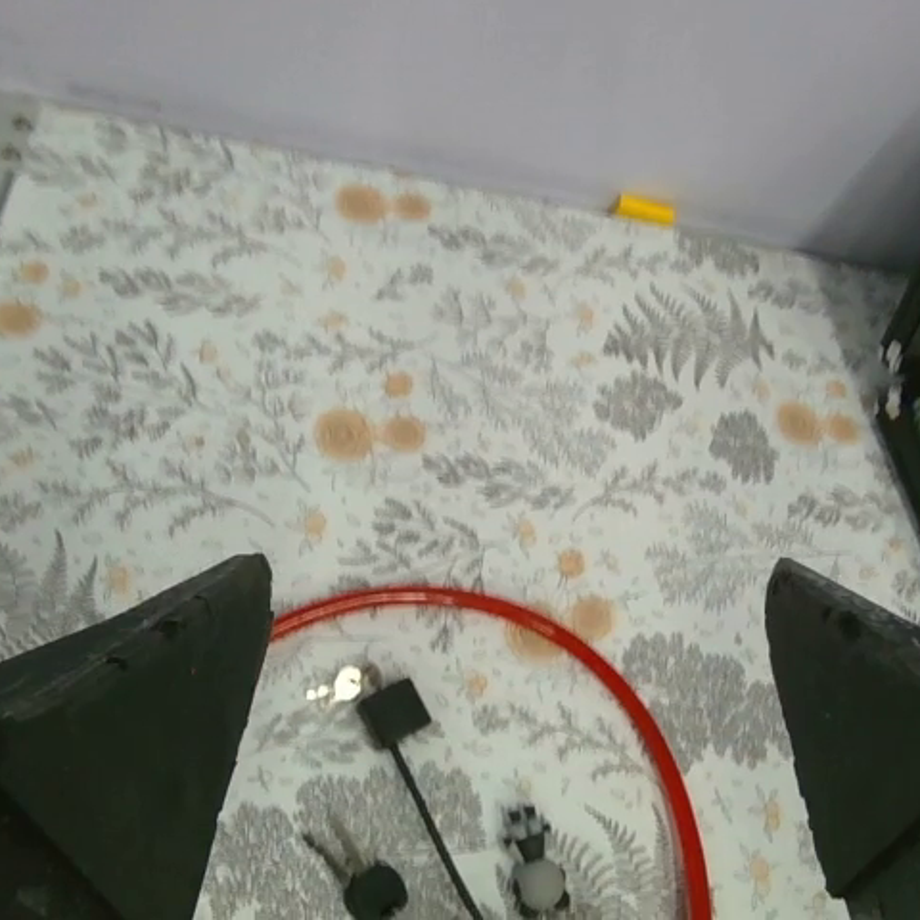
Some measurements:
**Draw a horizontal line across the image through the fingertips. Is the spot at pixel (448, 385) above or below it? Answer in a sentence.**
In the image, the spot at pixel (448, 385) is above the fingertips.

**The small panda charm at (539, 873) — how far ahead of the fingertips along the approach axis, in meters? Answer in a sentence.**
The remaining forward travel before the fingers are even with the small panda charm at (539, 873) is 0.040 m.

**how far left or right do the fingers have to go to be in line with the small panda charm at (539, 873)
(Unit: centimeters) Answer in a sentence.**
The left-right offset of the small panda charm at (539, 873) with respect to the end effector is 1.1 cm to the right.

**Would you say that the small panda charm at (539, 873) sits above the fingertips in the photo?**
No.

